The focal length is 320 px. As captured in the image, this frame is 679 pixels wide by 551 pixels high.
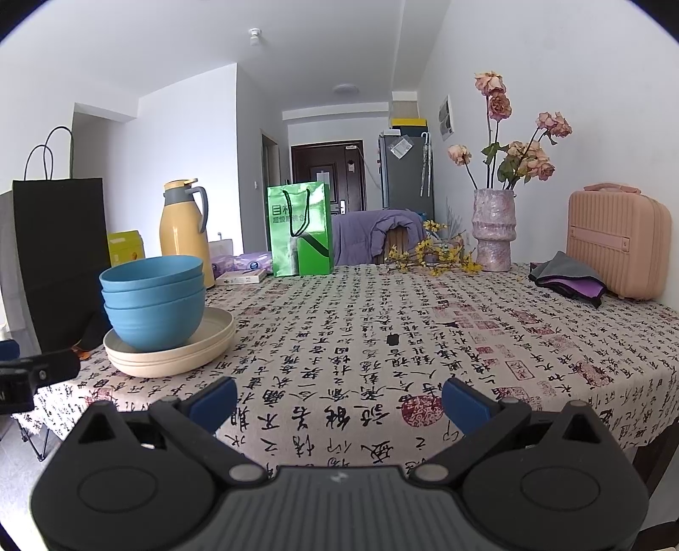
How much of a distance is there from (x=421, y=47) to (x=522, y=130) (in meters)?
2.050

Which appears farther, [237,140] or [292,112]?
[292,112]

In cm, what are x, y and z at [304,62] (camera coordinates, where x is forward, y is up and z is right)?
(267.0, 265.3, -39.7)

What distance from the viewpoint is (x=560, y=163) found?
845mm

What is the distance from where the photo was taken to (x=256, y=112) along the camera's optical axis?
3.186 meters

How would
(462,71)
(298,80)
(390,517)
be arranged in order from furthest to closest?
(298,80) > (462,71) > (390,517)

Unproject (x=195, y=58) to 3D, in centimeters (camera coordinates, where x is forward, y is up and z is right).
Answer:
(215.3, 246.4, -145.3)

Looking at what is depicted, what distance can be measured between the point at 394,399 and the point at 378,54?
11.666ft

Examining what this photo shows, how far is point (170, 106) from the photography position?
2.619 metres

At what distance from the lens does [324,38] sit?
7.199ft

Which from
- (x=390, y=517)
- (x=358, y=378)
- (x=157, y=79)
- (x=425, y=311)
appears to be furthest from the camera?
(x=157, y=79)

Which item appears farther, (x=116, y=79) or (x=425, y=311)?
(x=116, y=79)

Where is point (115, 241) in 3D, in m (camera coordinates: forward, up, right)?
(0.627, 0.161, -0.562)

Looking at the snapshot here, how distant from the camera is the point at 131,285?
0.980 ft

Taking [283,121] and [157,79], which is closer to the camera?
[157,79]

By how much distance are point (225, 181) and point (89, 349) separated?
2.866m

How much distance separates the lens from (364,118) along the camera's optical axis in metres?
4.453

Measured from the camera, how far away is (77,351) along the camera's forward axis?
16.06 inches

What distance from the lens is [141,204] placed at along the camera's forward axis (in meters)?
2.963

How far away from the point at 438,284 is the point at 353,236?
87.7 cm

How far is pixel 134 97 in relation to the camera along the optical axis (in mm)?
2505

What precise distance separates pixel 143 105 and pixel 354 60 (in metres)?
2.509

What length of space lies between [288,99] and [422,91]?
190.1cm
